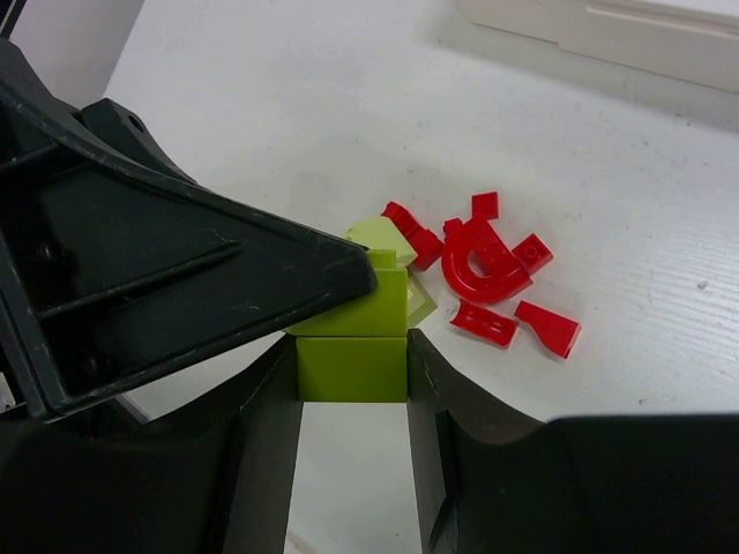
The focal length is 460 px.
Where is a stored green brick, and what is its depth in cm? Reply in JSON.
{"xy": [342, 369], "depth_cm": 13.1}
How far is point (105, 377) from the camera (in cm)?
11.5
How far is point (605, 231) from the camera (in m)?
0.246
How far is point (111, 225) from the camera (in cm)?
11.9
